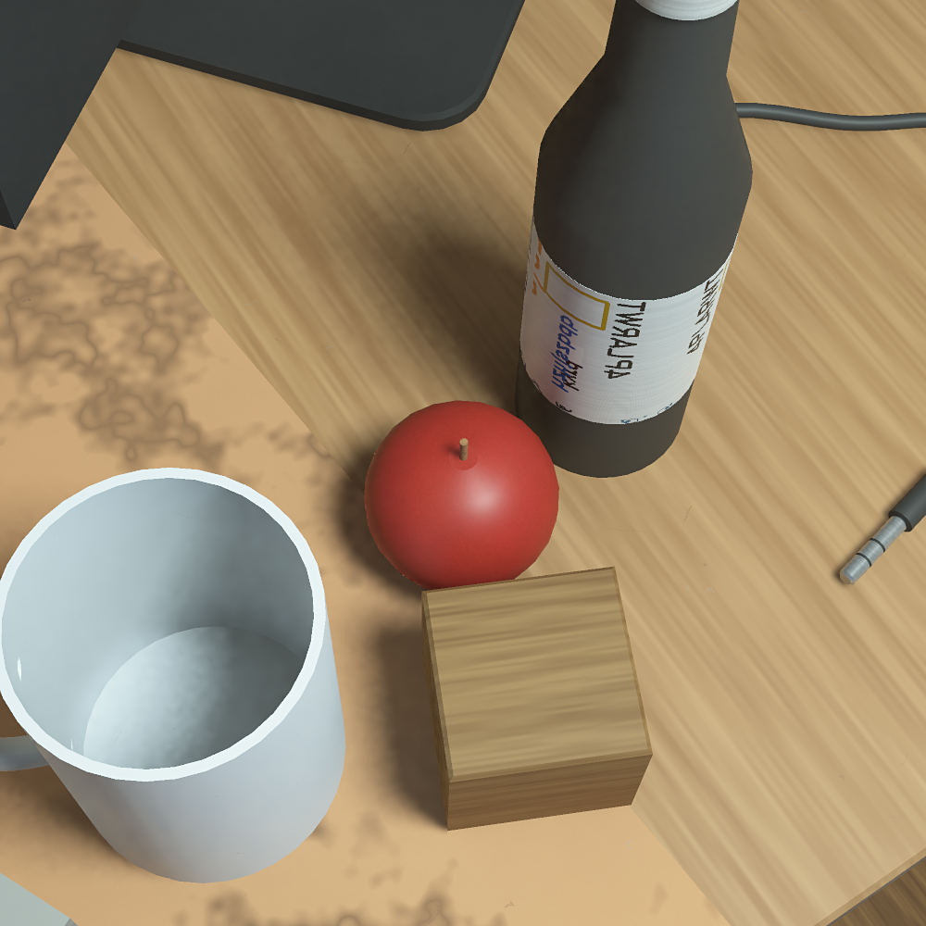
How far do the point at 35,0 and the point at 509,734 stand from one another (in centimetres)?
23.6

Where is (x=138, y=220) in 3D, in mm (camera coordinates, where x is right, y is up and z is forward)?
(-121, 90, 613)

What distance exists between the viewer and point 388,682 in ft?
1.75

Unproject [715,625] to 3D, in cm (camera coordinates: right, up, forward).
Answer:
(8.4, -5.4, 54.5)

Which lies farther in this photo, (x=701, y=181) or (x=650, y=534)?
(x=650, y=534)

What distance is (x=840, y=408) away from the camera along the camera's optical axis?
0.58m

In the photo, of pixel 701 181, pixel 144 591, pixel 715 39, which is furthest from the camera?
pixel 144 591

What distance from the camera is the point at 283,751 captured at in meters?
0.43

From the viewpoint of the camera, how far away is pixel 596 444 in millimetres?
547

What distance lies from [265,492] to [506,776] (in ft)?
0.49

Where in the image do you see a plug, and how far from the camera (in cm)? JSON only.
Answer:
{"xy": [888, 531], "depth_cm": 55.3}

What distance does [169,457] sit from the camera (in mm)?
567

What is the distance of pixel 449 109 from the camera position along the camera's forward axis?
2.055 ft

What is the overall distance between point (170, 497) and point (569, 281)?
12.8cm

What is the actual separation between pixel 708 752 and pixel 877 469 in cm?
12.1

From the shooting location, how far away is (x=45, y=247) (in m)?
0.60

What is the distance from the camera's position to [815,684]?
0.54 m

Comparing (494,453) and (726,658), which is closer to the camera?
(494,453)
